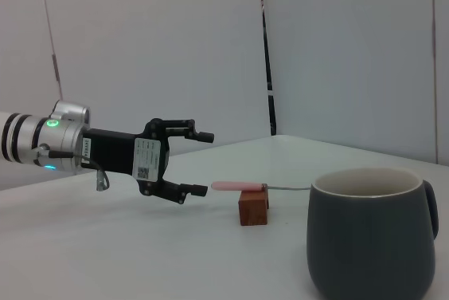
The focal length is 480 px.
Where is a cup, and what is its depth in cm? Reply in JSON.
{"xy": [373, 219], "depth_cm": 32.2}
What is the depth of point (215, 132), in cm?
97.3
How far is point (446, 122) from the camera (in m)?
0.682
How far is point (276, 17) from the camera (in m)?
0.966
